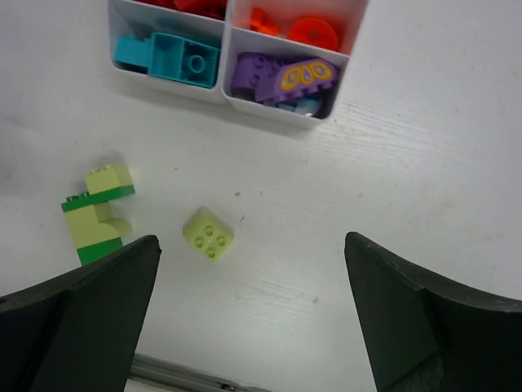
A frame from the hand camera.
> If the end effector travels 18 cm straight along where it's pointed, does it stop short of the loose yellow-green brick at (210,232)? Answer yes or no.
no
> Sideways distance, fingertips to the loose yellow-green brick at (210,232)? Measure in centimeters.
left by 4.8 cm
